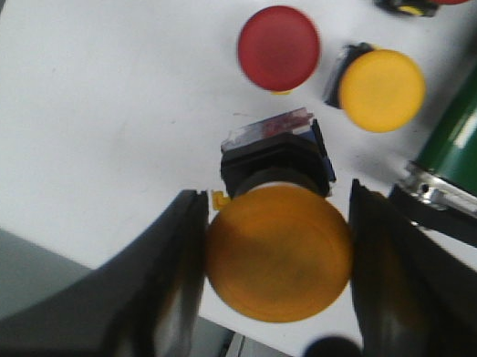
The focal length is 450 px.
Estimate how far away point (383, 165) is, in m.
0.287
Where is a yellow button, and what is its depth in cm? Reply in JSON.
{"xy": [382, 87], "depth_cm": 20.4}
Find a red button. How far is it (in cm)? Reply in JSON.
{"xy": [279, 45], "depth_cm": 20.0}
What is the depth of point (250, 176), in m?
0.141
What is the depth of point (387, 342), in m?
0.090
